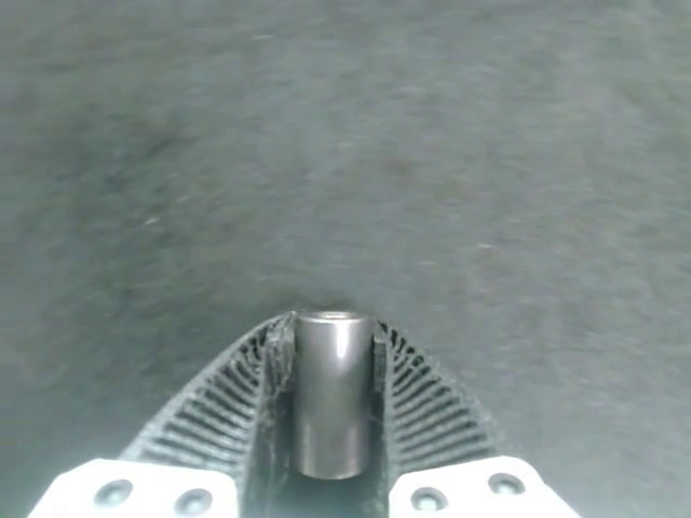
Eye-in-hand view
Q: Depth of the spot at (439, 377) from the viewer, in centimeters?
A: The spot at (439, 377) sits about 10.1 cm away.
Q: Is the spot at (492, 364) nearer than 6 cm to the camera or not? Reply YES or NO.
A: NO
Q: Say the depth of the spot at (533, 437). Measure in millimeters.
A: I'd estimate 124 mm.
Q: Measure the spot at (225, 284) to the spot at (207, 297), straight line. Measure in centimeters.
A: 0.6 cm
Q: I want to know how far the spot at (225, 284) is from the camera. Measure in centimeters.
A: It's roughly 14.0 cm from the lens.
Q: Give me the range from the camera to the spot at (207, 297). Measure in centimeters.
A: 14.0 cm, roughly.
